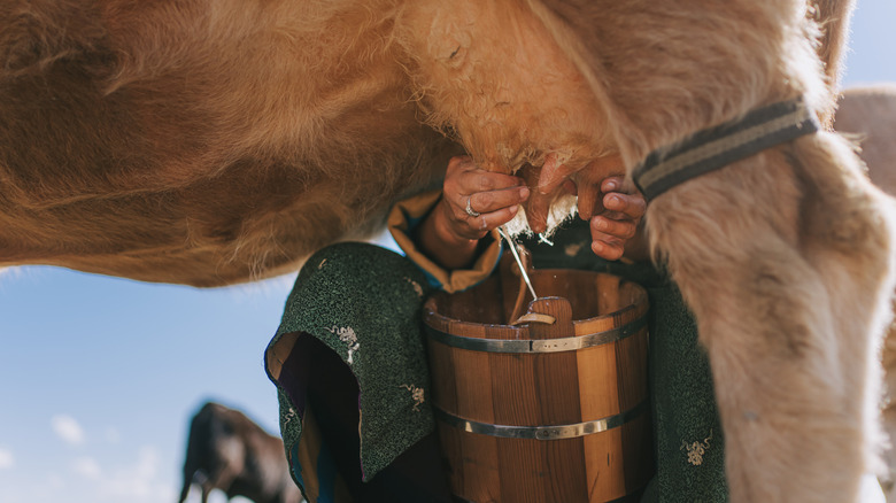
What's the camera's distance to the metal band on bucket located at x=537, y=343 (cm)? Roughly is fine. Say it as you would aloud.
one hundred three centimetres
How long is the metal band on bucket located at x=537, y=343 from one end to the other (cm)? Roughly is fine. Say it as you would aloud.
twenty-six centimetres
